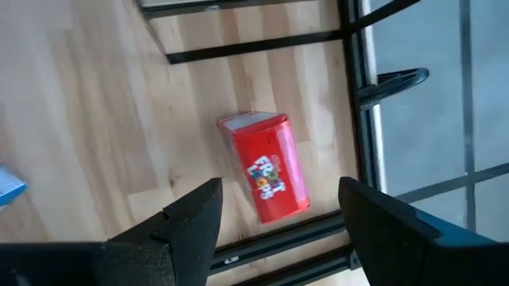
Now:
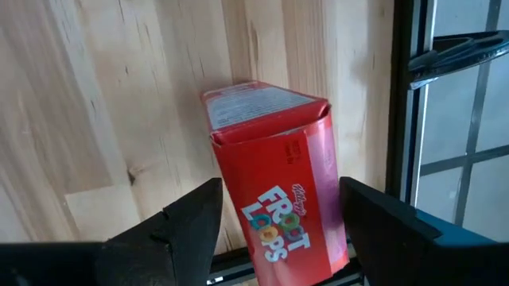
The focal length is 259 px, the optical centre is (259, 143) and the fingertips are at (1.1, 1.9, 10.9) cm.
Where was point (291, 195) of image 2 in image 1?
[272, 161]
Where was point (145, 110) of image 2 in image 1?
[181, 135]
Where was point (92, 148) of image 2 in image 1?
[147, 162]
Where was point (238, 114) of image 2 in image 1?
[241, 125]
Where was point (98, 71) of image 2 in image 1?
[153, 110]
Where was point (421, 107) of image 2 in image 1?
[373, 122]
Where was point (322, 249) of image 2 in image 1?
[291, 192]
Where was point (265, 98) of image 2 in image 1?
[256, 117]
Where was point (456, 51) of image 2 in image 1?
[390, 82]
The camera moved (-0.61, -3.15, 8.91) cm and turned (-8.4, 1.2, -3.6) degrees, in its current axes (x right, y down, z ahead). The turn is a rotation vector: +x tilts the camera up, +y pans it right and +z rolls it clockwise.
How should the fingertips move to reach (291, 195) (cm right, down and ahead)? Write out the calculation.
Match in image 1: (272, 161)
Lens distortion: small
With the camera's turn undone = (272, 161) rotated by (8.4, -1.2, 3.6) degrees = (267, 124)
Shift in y = 124 - 195 = -71 px
Pixels from centre = 124 - 143 = -19 px
Depth = (focal length × move down - pixels from centre × move ahead) / shift = (259 × (-3.15) - (-19) × 8.91) / (-71) = (-815.85 - (-169.29)) / (-71) = -646.56 / (-71) = 9.1 cm
Right of the camera = (x - centre x) × depth / focal length = (291 - 259) × 9.1 / 259 = 1.1 cm
Down from the camera = (y - centre y) × depth / focal length = (195 - 143) × 9.1 / 259 = 1.8 cm
Offset = (right, down, depth) - fingertips = (1.1, 1.8, 9.1) - (1.1, 1.9, 10.9) = (0.0, -0.1, -1.8) cm
If I closed now, would that point be between the fingertips? yes
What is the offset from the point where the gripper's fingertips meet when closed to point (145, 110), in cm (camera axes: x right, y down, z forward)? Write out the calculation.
Match in image 1: (181, 135)
Lens distortion: small
With the camera's turn undone = (181, 135) rotated by (8.4, -1.2, 3.6) degrees = (176, 91)
Shift in x = 176 - 145 = 31 px
Pixels from centre = 176 - 259 = -83 px
Depth = (focal length × move right - pixels from centre × move ahead) / shift = (259 × (-0.61) - (-83) × 8.91) / 31 = (-157.99 - (-739.53)) / 31 = 581.54 / 31 = 18.8 cm
Right of the camera = (x - centre x) × depth / focal length = (145 - 259) × 18.8 / 259 = -8.3 cm
Down from the camera = (y - centre y) × depth / focal length = (110 - 143) × 18.8 / 259 = -2.4 cm
Offset = (right, down, depth) - fingertips = (-8.3, -2.4, 18.8) - (1.1, 1.9, 10.9) = (-9.4, -4.3, 7.9) cm
If I closed now, would that point be between the fingertips? no
